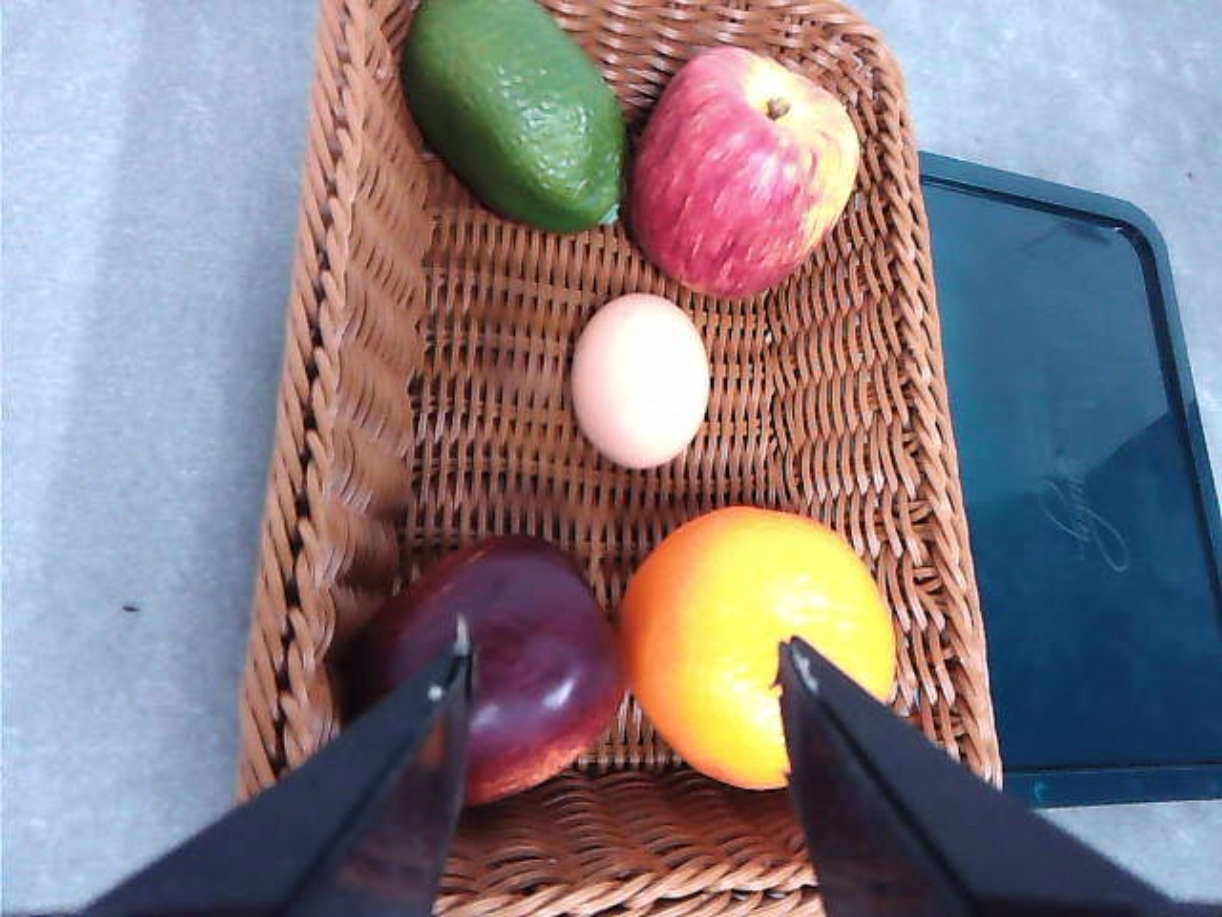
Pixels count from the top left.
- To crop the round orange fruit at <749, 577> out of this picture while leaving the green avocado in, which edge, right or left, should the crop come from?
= right
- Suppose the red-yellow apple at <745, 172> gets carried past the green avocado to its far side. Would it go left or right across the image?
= left
